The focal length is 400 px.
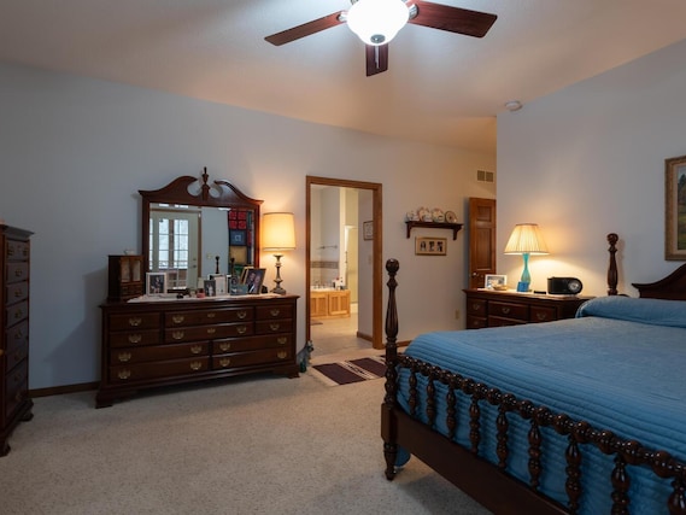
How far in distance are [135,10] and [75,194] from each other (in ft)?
5.33

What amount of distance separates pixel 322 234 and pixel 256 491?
6.60 m

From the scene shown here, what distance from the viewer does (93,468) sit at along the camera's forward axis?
209cm

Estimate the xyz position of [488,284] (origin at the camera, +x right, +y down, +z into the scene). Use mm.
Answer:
(1394, 253, 3811)

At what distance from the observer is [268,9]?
234 centimetres

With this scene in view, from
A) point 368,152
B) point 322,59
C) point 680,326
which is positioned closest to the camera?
point 680,326

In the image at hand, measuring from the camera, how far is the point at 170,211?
3591mm

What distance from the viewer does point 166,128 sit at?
11.8 ft

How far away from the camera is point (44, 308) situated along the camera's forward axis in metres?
3.16

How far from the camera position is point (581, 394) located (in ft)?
4.00

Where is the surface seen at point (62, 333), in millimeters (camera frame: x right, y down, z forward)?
(-2272, 614, 3219)

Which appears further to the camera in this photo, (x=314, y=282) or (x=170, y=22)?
(x=314, y=282)

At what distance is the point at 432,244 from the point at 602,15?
3004 mm

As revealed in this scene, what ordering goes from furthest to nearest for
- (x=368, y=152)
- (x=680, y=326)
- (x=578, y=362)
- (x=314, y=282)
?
(x=314, y=282)
(x=368, y=152)
(x=680, y=326)
(x=578, y=362)

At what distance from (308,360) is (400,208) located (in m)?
2.12

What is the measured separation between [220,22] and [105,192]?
1780mm

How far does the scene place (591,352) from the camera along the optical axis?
1.68 m

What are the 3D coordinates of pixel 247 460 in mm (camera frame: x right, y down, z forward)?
(-523, 1112, 2187)

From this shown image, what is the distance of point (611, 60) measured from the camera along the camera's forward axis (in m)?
2.98

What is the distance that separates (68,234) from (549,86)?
13.8ft

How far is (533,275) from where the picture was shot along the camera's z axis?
149 inches

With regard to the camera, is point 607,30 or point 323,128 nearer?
point 607,30
